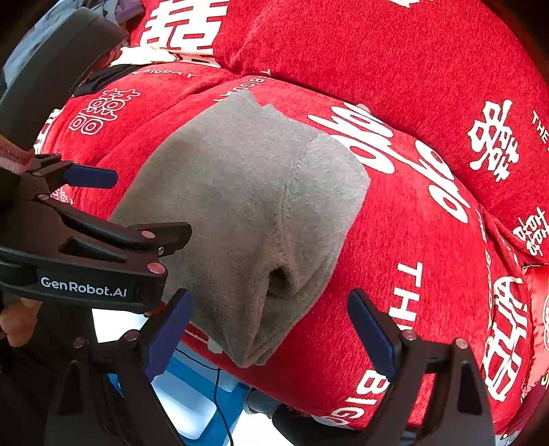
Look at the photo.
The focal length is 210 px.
Q: Is the small dark pocket near [277, 279] located more distant from the camera compared to the point at [344, 136]?
A: no
Q: Is the point at [326, 156] located more distant from the camera compared to the point at [250, 255]?
A: yes
Q: Is the point at [328, 389] located more distant from the camera compared to the point at [252, 309]?
A: yes
Q: Is the point at [219, 252] located more distant from the camera compared to the point at [390, 267]?
A: no
